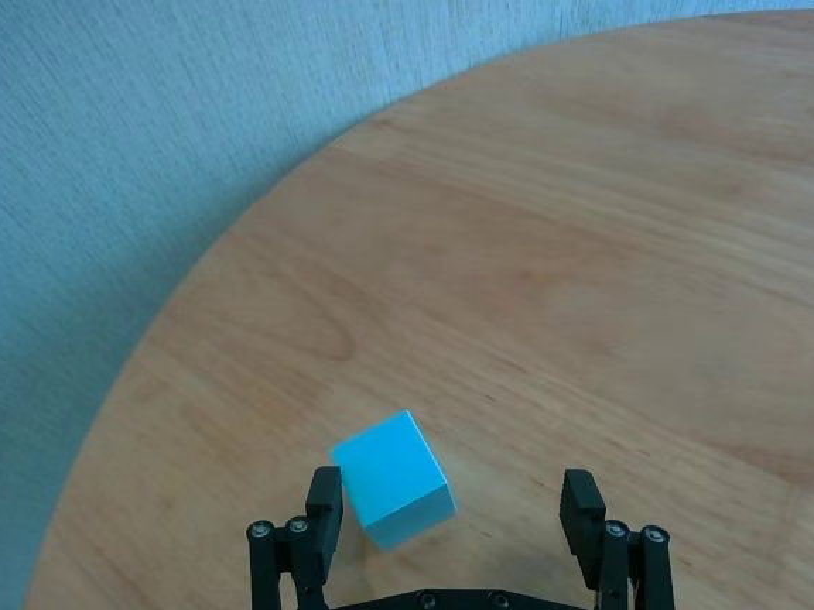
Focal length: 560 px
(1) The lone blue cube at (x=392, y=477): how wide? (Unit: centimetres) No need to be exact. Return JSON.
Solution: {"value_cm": 3}
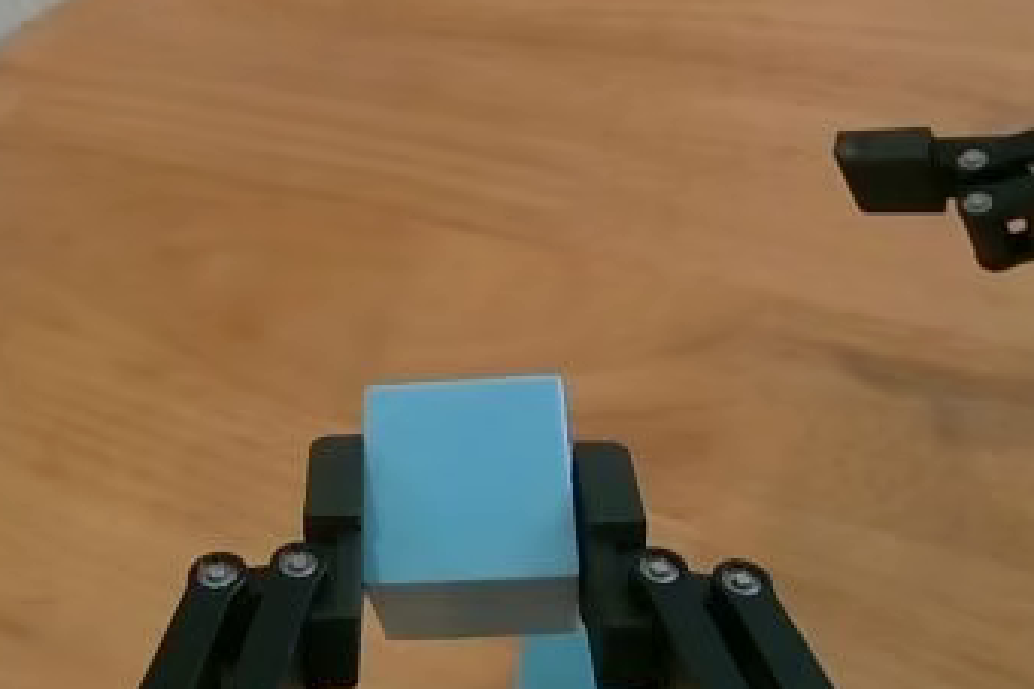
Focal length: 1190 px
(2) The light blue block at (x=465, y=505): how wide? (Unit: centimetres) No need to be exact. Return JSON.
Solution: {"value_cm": 3}
